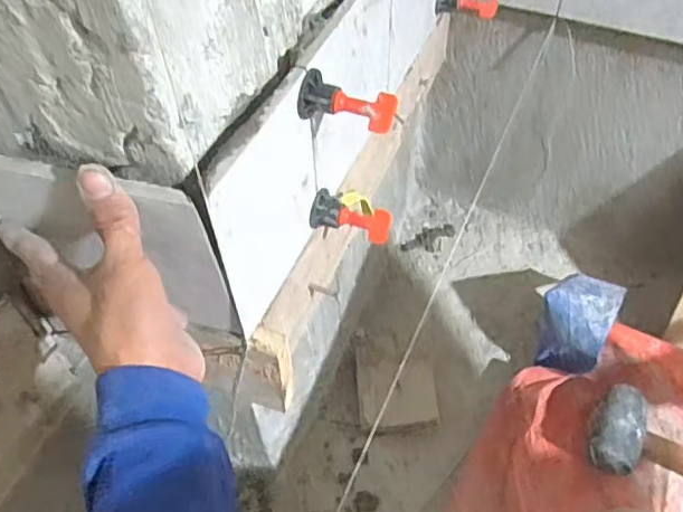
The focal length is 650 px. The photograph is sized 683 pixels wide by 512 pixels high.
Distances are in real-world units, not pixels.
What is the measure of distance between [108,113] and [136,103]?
2.6cm

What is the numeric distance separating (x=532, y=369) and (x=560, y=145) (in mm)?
288

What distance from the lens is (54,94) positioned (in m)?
0.346

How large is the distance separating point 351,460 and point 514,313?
0.305m

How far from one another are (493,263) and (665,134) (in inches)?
11.37

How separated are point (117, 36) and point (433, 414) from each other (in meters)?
0.624

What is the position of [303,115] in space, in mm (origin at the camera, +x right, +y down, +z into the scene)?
(-24, -90, 419)

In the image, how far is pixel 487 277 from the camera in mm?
947

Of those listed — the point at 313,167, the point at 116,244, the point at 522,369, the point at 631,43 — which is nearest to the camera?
the point at 116,244

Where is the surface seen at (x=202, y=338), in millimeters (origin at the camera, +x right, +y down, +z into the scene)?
(-99, 59, 469)

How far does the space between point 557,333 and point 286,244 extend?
437 millimetres

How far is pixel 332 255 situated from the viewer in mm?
583

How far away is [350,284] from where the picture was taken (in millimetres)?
776

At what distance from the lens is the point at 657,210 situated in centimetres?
86.4

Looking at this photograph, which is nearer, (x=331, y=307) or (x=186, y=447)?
(x=186, y=447)

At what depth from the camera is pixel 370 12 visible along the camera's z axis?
1.572 ft

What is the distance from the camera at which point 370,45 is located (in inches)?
19.75

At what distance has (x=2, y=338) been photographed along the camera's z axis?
0.493 m

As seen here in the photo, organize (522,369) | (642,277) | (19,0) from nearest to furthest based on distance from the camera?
(19,0) → (522,369) → (642,277)

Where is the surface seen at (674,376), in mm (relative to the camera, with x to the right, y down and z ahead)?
(396, 143, 768)

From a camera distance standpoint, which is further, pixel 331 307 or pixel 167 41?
pixel 331 307

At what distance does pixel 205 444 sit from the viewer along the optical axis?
1.032 ft

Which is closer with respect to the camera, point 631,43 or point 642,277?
point 631,43
